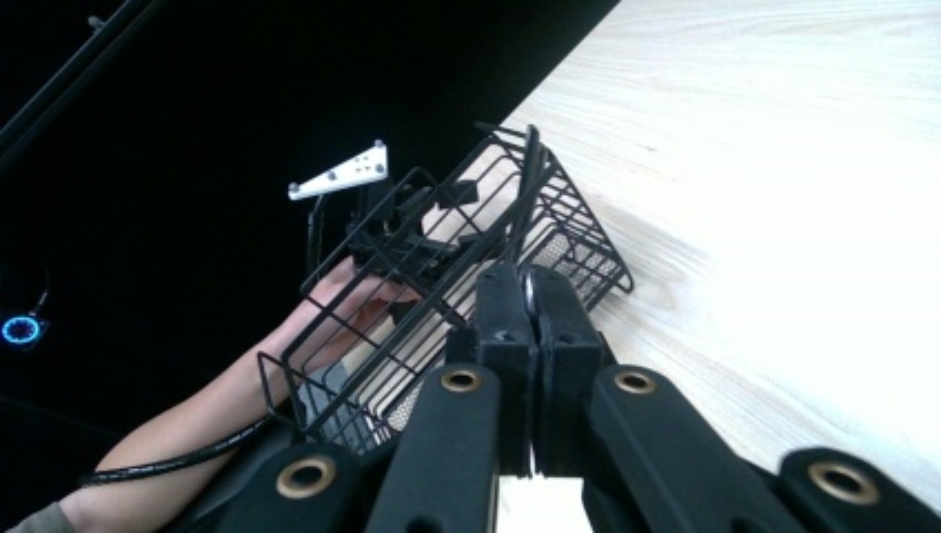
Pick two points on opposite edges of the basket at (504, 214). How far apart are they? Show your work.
Physical span ≈ 32.3 cm
Opposite edges: (265, 385), (577, 194)
Span in pixels = √((577 - 265)² + (385 - 194)²) = 366 px
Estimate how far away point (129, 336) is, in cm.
111.8
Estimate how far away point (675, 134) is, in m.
0.408
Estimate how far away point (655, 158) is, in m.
0.404
